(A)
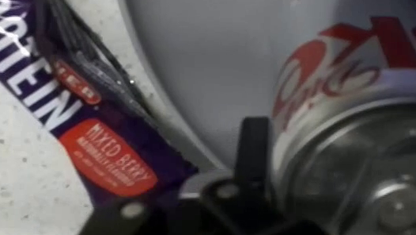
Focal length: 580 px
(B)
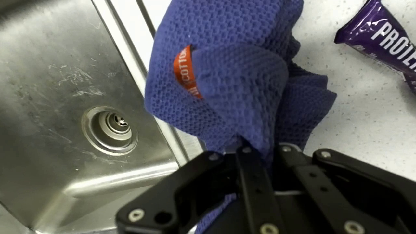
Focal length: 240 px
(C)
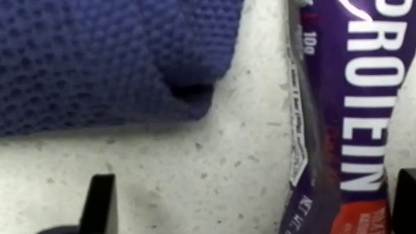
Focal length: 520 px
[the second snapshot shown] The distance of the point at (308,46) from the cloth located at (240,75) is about 148 mm.
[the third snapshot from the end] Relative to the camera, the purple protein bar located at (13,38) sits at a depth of 193 mm.
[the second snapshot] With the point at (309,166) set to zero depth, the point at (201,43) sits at 41 mm.
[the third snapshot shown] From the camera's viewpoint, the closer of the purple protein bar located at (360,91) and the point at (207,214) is the purple protein bar located at (360,91).
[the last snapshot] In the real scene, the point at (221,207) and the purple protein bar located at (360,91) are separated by 70 mm, point to point.
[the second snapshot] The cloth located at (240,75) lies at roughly 127 mm from the camera.
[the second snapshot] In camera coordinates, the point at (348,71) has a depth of 248 mm.
